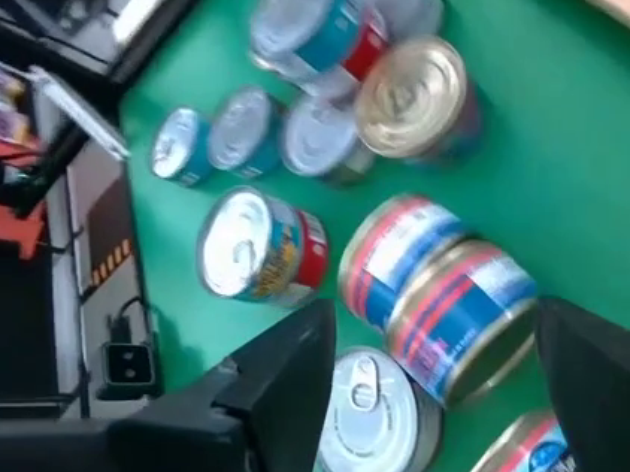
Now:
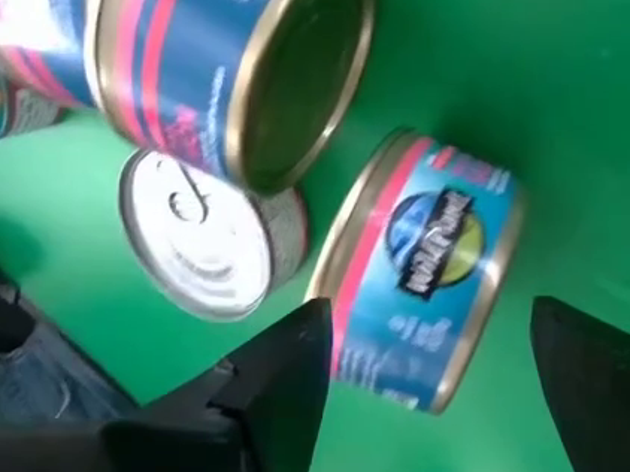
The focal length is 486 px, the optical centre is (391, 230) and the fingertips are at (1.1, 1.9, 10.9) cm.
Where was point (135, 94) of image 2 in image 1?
[414, 330]
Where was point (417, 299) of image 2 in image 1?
out of view
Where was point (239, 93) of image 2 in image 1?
[473, 350]
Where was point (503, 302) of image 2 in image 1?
out of view
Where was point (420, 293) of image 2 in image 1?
out of view
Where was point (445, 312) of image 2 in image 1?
out of view
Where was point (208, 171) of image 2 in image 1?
[428, 381]
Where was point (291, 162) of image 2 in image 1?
[464, 395]
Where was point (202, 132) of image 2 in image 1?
[442, 360]
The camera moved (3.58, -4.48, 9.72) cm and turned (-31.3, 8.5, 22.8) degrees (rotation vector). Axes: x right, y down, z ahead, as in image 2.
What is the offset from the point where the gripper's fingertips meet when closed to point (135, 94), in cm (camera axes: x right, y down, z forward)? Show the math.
Match in image 1: (414, 330)
Lens distortion: small
Without the rotation = (414, 330) rotated by (31.3, -8.5, -22.8) degrees = (325, 60)
Disparity in x = 325 - 135 = 190 px
Pixels from centre = 325 - 391 = -66 px
Depth = (focal length * move right - pixels from centre * move ahead) / disparity = (486 * 3.58 - (-66) * 9.72) / 190 = (1739.88 - (-641.52)) / 190 = 2381.4 / 190 = 12.5 cm
Right of the camera = (x - centre x) * depth / focal length = (135 - 391) * 12.5 / 486 = -6.6 cm
Down from the camera = (y - centre y) * depth / focal length = (94 - 230) * 12.5 / 486 = -3.5 cm
From the fingertips = (right, down, depth) - fingertips = (-6.6, -3.5, 12.5) - (1.1, 1.9, 10.9) = (-7.7, -5.4, 1.6) cm
Between the fingers? no
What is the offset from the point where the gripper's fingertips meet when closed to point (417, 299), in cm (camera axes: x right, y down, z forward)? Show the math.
Match in image 1: out of view, so can't triangulate
Depth by eye ≈ 12.0 cm
Right of the camera = (x - centre x) * depth / focal length = (417 - 391) * 12.0 / 486 = 0.6 cm
Down from the camera = (y - centre y) * depth / focal length = (299 - 230) * 12.0 / 486 = 1.7 cm
From the fingertips = (right, down, depth) - fingertips = (0.6, 1.7, 12.0) - (1.1, 1.9, 10.9) = (-0.5, -0.2, 1.1) cm
Between the fingers? maybe
